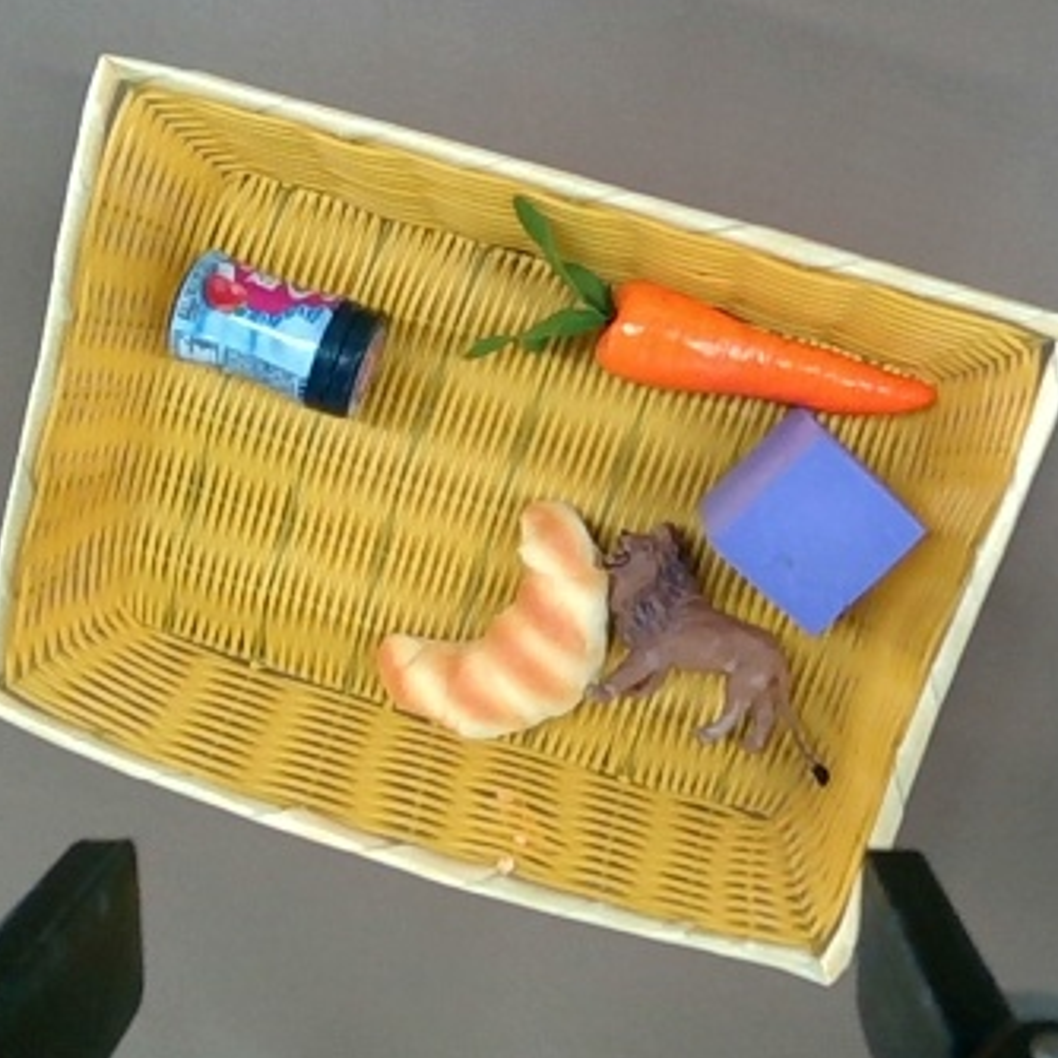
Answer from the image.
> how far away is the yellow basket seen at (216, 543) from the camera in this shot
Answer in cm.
55.6
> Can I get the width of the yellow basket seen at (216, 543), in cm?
38.1
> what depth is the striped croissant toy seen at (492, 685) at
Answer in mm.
522
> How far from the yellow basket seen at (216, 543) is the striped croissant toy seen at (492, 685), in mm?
144
